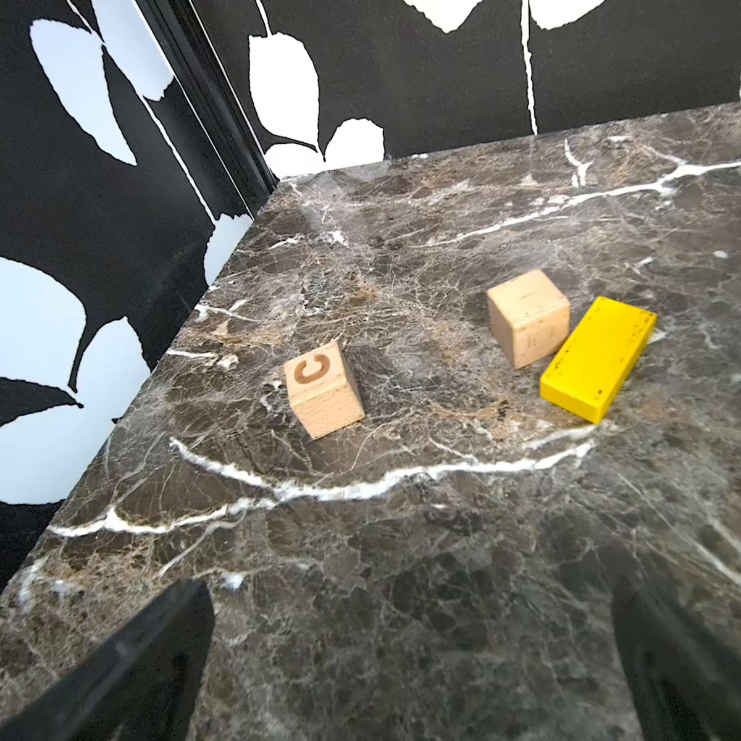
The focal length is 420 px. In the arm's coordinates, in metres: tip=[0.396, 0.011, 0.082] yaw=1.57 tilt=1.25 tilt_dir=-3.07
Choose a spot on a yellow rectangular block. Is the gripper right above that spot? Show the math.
Yellow rectangular block: pixel (594, 361)
Where the gripper would land: (454, 660)
Gap right in the picture: about 0.074 m
Gap up in the picture: about 0.099 m
Picture right, in the arm's axes = (cos(yaw), sin(yaw)) = (cos(1.57), sin(1.57)) = (0.001, 1.000)
Picture up, in the arm's axes = (-sin(yaw), cos(yaw)) = (-1.000, 0.001)
Move = gap right * picture right + gap up * picture up = 0.074 * (0.001, 1.000) + 0.099 * (-1.000, 0.001) = (-0.099, 0.074) m
Target = tip + move = (0.396, 0.011) + (-0.099, 0.074) = (0.297, 0.085) m
Distance to move = sqrt((-0.099)^2 + 0.074^2) = 0.124 m
Lined up (within 0.02 m)? 0.124 >= 0.02, so no
